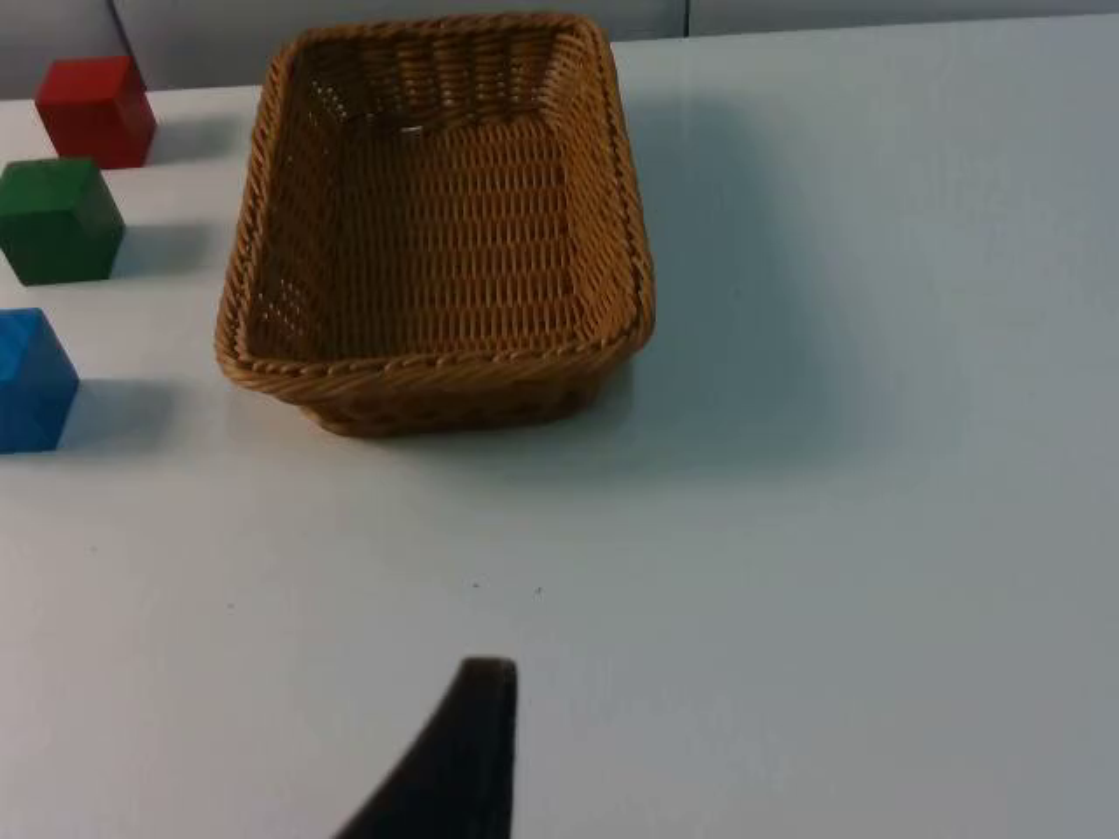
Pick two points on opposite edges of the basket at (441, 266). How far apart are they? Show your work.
True span ≈ 19.2 cm
Opposite edges: (237, 241), (638, 207)
Apparent span = √((638 − 237)² + (241 − 207)²) = 402 px
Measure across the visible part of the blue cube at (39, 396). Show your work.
True span ≈ 6.7 cm
Opposite edges: (39, 310), (39, 450)
Apparent span = 450 − 310 = 140 px
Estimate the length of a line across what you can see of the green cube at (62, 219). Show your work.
True span ≈ 6.6 cm
Opposite edges: (62, 159), (62, 282)
Apparent span = 282 − 159 = 123 px
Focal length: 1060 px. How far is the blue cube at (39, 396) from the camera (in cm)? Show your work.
Depth = focal length × true span / apparent span = 1060 × 6.7 / 140 = 50.7 cm
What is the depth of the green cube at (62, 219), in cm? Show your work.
Depth = focal length × true span / apparent span = 1060 × 6.6 / 123 = 56.9 cm
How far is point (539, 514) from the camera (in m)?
0.479
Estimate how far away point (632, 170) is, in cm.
53.2
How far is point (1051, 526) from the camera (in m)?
0.460
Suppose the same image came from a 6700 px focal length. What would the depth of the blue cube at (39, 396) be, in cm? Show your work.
Depth = focal length × true span / apparent span = 6700 × 6.7 / 140 = 320.6 cm
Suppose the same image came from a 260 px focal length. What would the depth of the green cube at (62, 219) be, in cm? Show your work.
Depth = focal length × true span / apparent span = 260 × 6.6 / 123 = 14.0 cm
